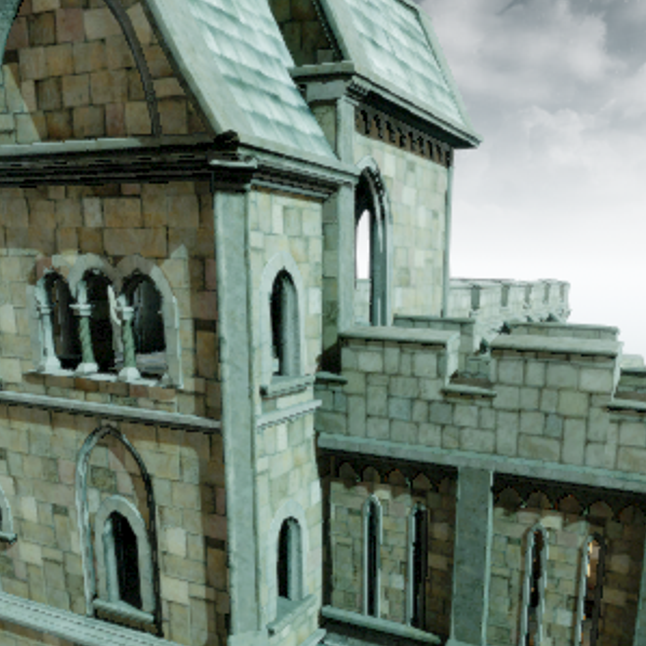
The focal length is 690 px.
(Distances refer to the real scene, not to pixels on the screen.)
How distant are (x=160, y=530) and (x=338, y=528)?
3.33 m

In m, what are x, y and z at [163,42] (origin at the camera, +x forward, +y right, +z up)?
(10.40, -2.05, 3.62)

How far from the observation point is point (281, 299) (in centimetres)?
1250

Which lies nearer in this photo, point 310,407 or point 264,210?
point 264,210

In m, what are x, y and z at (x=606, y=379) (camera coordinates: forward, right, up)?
(10.32, 4.40, -0.88)

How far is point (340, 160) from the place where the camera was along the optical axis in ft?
42.2

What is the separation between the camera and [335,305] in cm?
1309

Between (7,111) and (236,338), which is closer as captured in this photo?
(236,338)

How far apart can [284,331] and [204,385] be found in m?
1.86

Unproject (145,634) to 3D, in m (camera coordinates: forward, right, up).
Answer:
(12.55, -3.30, -5.82)

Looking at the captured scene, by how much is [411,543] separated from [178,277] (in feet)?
20.3

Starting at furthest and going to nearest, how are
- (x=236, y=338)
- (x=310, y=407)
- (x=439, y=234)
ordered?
(x=439, y=234) > (x=310, y=407) > (x=236, y=338)

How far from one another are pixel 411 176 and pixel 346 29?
4.18 metres

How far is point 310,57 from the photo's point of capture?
1337cm

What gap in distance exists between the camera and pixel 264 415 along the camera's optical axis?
11.5 metres

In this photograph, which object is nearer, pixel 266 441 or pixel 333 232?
pixel 266 441

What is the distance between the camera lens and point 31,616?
1381 centimetres

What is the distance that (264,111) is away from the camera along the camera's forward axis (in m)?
11.5

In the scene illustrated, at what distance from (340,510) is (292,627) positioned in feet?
7.91

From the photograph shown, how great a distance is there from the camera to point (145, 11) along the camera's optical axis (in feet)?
34.4

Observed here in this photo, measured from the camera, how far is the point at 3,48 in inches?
501

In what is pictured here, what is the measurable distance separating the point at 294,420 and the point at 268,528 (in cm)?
198

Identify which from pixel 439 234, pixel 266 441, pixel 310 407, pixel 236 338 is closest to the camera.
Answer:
pixel 236 338
